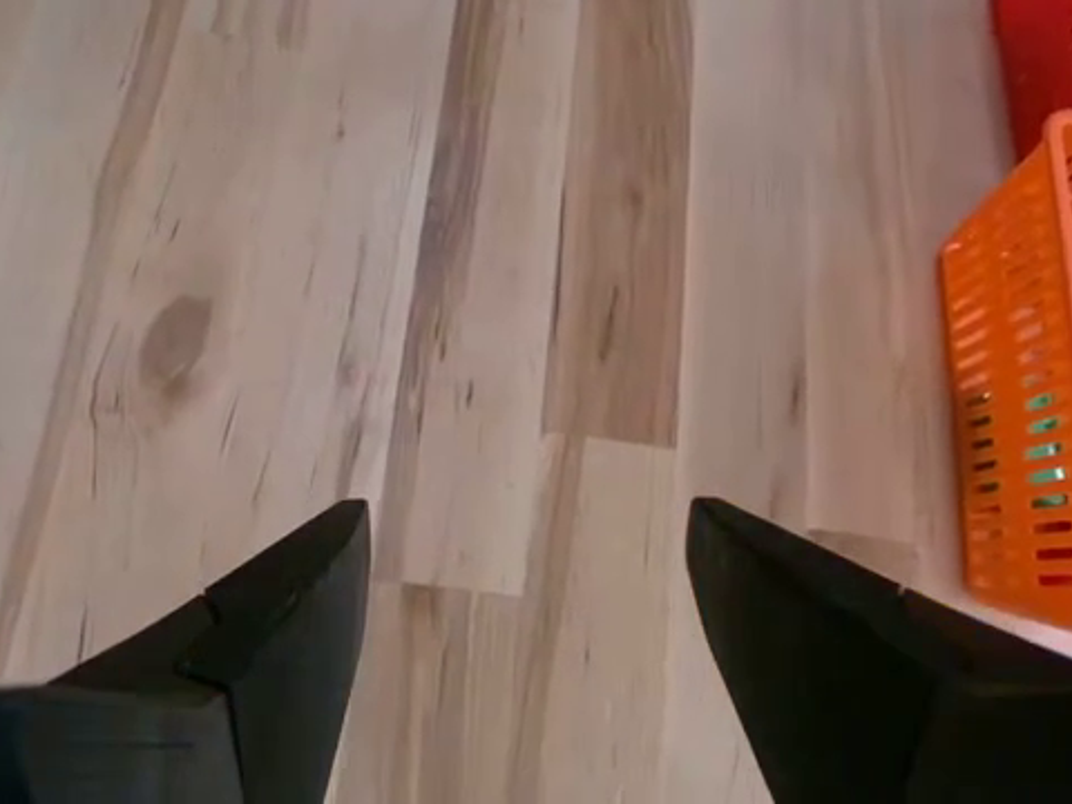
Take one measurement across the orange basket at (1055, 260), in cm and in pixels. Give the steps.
Actual span ≈ 14.3 cm
Opposite edges: (1056, 115), (1056, 624)
Apparent span = 624 − 115 = 509 px
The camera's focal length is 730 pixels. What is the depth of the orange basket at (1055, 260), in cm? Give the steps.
Distance = focal length × actual span ÷ apparent span = 730 × 14.3 ÷ 509 = 20.5 cm
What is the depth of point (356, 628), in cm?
9.6
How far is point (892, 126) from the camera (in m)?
0.271
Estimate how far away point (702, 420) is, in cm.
22.9
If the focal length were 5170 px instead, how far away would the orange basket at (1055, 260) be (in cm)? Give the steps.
Distance = focal length × actual span ÷ apparent span = 5170 × 14.3 ÷ 509 = 145.2 cm
